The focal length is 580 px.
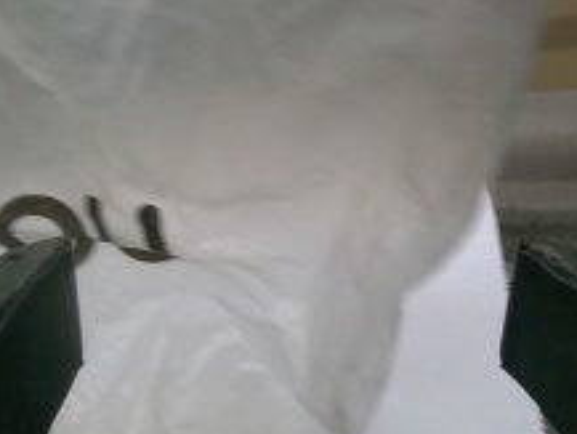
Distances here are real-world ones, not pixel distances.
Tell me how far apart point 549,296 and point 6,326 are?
78 millimetres

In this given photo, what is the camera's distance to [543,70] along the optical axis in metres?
1.546

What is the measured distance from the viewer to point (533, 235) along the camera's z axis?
1.526 metres

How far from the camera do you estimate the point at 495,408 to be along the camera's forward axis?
0.249m

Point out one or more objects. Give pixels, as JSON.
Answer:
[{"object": "loose film", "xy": [256, 374]}]

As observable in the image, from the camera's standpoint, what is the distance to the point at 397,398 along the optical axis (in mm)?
260

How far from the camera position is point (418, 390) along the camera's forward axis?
0.863 ft

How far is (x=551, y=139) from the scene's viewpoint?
1.985 metres

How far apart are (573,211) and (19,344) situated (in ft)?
5.659

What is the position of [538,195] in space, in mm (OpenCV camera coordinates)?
(714, -59, 1697)

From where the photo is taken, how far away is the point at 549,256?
9.2 centimetres

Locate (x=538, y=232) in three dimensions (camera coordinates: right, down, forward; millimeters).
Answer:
(646, 43, 1530)

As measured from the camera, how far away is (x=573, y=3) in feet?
4.807

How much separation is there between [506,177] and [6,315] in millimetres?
1885
